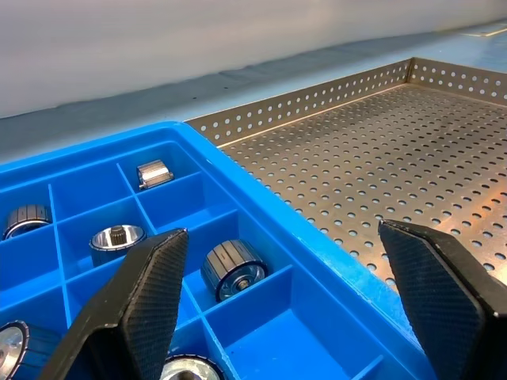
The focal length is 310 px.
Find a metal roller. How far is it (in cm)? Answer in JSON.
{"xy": [233, 267], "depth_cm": 15.6}
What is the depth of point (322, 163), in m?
0.298
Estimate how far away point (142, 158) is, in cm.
24.9
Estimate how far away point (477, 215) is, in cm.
23.5
